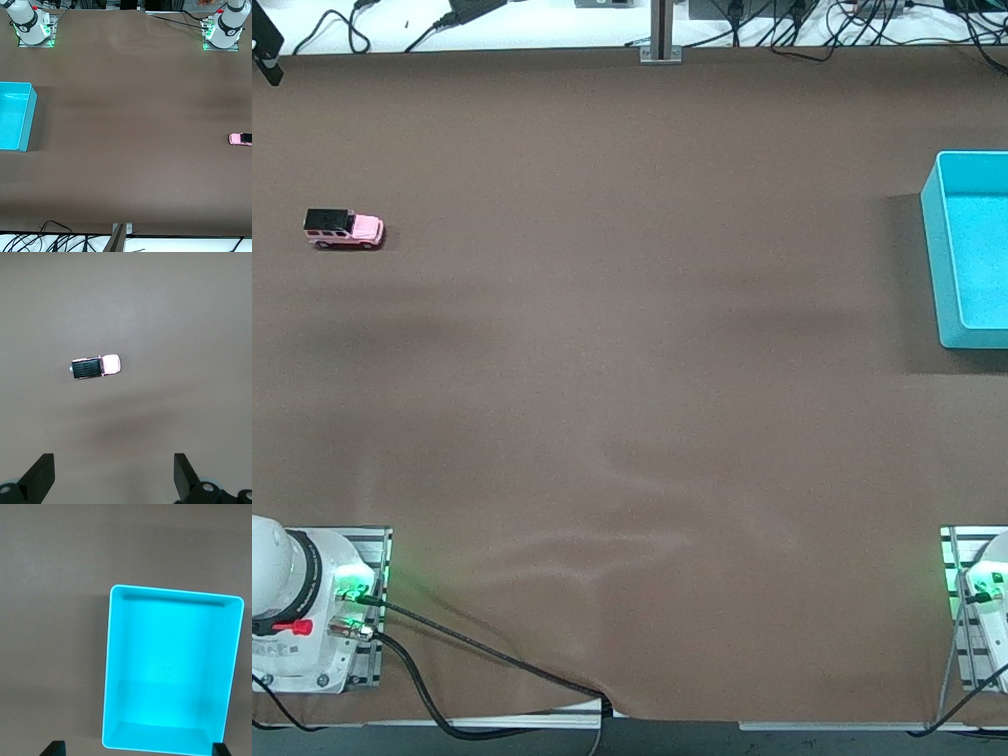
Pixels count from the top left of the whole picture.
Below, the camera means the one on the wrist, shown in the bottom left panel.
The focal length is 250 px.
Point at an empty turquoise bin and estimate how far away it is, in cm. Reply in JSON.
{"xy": [109, 669], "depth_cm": 48.5}
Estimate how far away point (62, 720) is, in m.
0.59
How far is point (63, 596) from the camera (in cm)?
54.0
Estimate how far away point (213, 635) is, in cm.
55.0
